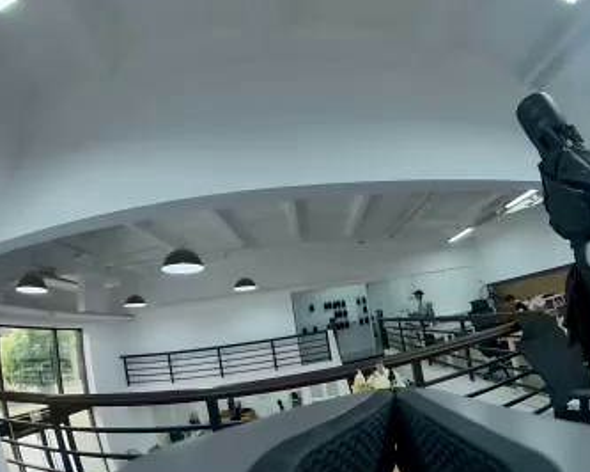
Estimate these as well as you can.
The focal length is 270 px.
How far into the scene is pixel (279, 212), counting from the camera? Roughly is fine. About 6.1 m
Do you think pixel (369, 84) or pixel (231, 228) is closer to the camera? Pixel (369, 84)
What's the depth to pixel (328, 254)? Roughly is fine. About 7.7 m
